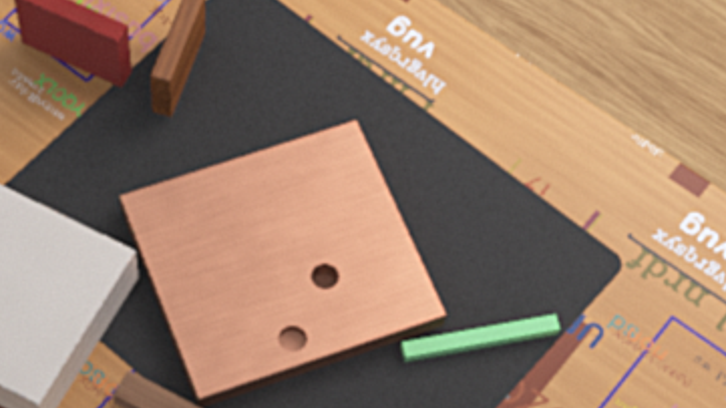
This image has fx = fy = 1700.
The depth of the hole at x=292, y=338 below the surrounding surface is 8 millimeters.
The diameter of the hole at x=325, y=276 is 18 millimeters.
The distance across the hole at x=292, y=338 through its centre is 17 millimeters.
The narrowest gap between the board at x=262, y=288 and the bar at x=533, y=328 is 4 millimeters.
